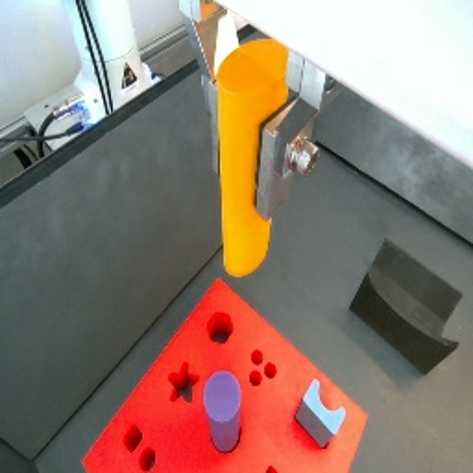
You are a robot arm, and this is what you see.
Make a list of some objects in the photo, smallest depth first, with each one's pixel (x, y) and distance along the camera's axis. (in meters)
1. purple cylinder: [222, 398], 0.248 m
2. light blue block: [322, 424], 0.287 m
3. red board with holes: [161, 425], 0.330 m
4. black curved block: [400, 298], 0.453 m

